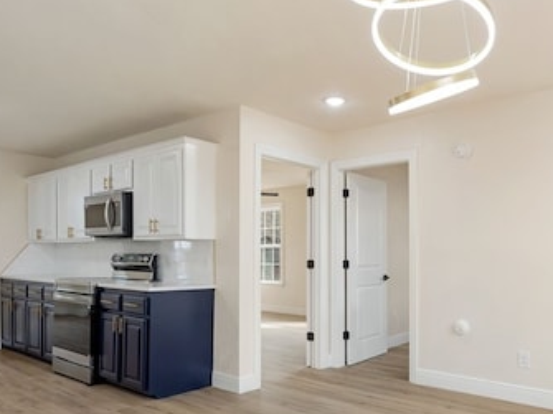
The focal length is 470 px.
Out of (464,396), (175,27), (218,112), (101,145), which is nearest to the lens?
(175,27)

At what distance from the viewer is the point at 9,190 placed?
6.83 m

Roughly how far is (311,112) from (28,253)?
15.3ft

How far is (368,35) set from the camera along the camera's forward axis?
301 cm

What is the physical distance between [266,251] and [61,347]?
5.62 meters

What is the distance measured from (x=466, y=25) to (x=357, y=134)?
7.69 feet

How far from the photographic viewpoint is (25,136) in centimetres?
598

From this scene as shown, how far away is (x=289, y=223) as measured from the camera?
982cm

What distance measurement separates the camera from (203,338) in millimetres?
4428

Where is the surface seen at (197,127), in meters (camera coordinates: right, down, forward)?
(-0.75, -0.76, 4.94)

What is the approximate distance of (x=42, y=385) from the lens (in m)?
4.64

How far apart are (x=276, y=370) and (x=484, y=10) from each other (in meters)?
4.25

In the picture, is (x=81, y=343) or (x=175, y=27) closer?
(x=175, y=27)

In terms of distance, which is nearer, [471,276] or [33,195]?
[471,276]

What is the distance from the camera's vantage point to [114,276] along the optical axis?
18.5 ft

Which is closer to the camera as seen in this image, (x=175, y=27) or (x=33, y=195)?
(x=175, y=27)

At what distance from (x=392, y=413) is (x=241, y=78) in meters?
2.87

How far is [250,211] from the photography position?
447 centimetres

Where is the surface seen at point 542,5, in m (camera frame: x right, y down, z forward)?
(1.45, -1.09, 2.54)

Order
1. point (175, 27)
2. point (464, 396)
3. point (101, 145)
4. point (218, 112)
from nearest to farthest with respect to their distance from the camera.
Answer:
point (175, 27)
point (464, 396)
point (218, 112)
point (101, 145)

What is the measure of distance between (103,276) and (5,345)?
1672mm

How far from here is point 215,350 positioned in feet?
14.7

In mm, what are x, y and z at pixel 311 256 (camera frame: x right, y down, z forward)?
(396, 552, 5104)
